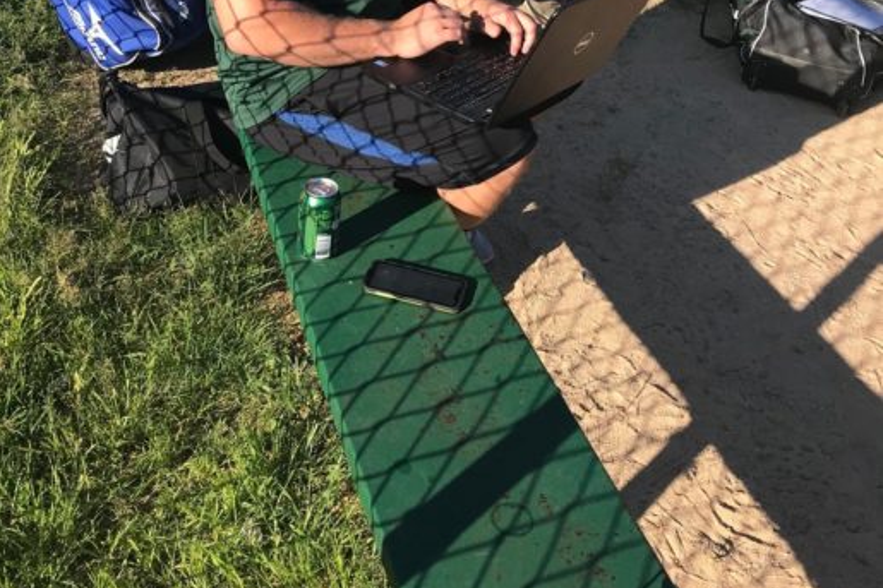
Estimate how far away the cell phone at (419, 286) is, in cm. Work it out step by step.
Opposite edges: (366, 272), (472, 298)
True size across the line of sight ≈ 22.8 cm
Size in pixels = √((472 - 366)² + (298 - 272)²) = 109 px
Focal length ≈ 1140 px
Depth = focal length × true size / size in pixels = 1140 × 22.8 / 109 = 238.5 cm
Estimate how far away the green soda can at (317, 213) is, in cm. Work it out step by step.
Opposite edges: (322, 176), (316, 261)
True size across the line of sight ≈ 18.0 cm
Size in pixels = √((322 - 316)² + (261 - 176)²) = 85 px
Depth = focal length × true size / size in pixels = 1140 × 18.0 / 85 = 241.4 cm
